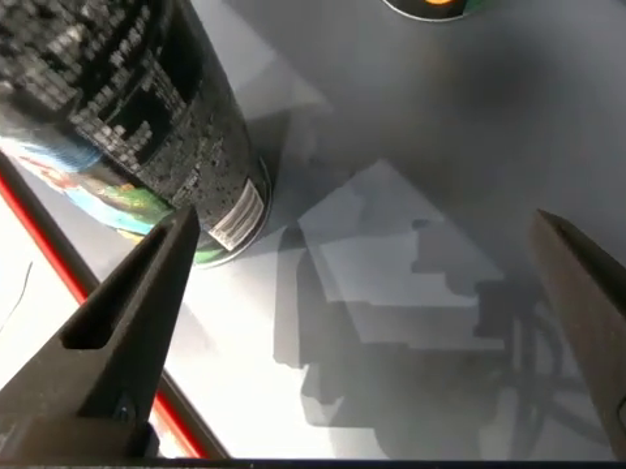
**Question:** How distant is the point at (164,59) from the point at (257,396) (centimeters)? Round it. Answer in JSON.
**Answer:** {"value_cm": 15}

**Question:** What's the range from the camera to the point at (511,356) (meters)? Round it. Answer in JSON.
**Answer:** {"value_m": 0.19}

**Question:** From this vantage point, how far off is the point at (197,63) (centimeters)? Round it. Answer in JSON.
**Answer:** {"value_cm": 11}

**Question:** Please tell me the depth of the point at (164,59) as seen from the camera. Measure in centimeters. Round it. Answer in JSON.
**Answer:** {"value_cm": 10}

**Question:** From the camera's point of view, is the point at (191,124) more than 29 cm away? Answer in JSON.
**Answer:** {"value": false}

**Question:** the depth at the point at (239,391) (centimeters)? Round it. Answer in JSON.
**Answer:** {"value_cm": 20}

